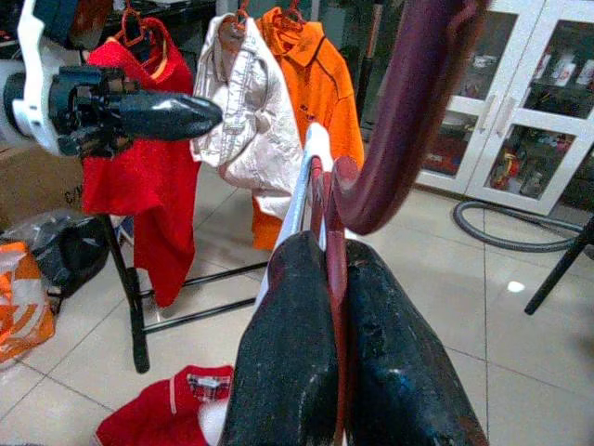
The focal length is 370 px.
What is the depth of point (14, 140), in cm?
25.6
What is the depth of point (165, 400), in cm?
93.7
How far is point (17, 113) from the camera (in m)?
0.239
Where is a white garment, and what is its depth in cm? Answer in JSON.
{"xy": [254, 150], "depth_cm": 81.3}
